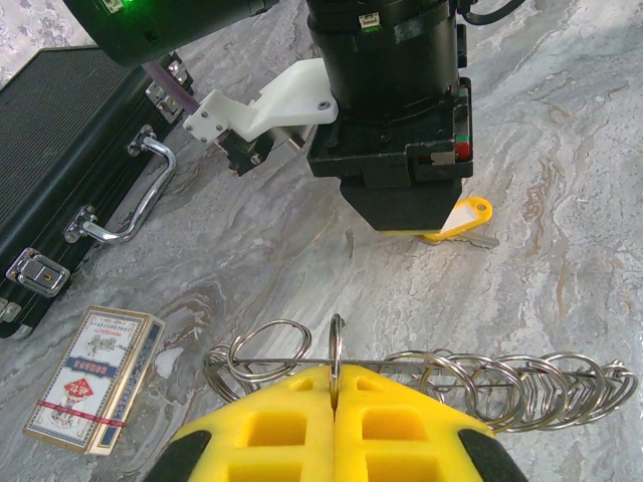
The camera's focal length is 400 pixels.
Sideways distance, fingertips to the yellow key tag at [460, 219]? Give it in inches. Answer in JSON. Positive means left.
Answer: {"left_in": -3.3}
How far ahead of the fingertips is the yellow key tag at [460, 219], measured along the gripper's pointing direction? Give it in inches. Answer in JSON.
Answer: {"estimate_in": 6.5}
